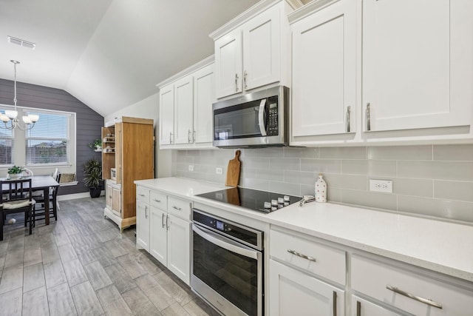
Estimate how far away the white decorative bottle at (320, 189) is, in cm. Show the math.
Opposite edges: (320, 173), (320, 202)
Physical size ≈ 23.1 cm
Apparent size = 202 − 173 = 29 px
Focal length ≈ 210 px
Depth = focal length × physical size / apparent size = 210 × 23.1 / 29 = 167.3 cm
